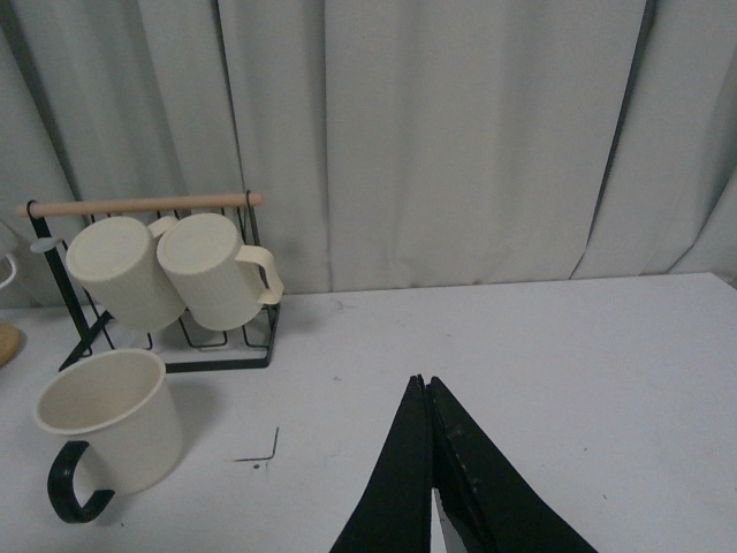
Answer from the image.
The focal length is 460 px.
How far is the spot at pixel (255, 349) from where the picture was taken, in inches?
20.8 inches

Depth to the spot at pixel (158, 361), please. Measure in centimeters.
37.6 centimeters

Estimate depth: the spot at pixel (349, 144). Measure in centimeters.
50.2 centimeters

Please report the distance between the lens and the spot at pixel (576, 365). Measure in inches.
19.7 inches

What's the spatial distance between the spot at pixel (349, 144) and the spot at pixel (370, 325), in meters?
0.217 meters

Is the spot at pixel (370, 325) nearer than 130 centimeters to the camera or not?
yes

